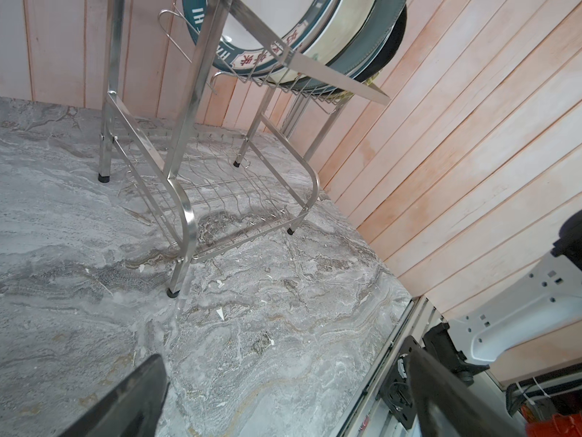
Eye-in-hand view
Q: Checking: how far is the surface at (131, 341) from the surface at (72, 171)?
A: 28.0 cm
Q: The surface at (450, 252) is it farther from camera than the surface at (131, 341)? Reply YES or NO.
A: YES
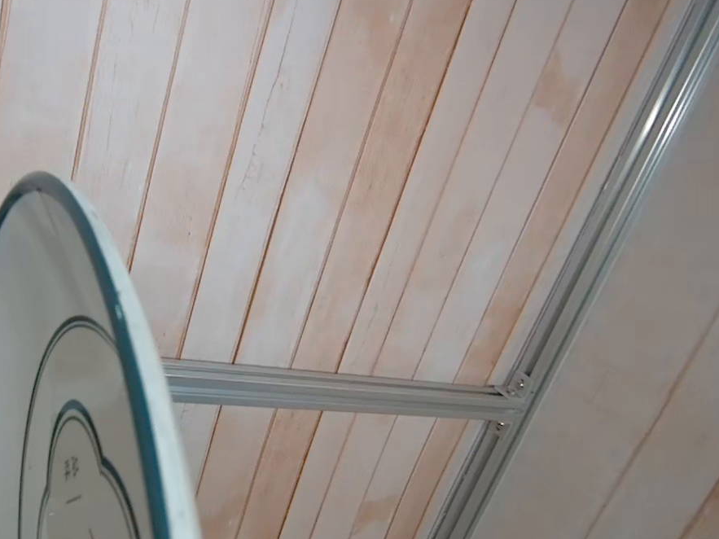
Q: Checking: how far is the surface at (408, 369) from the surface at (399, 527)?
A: 25.4 cm
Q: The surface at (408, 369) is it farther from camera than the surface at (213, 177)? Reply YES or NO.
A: YES
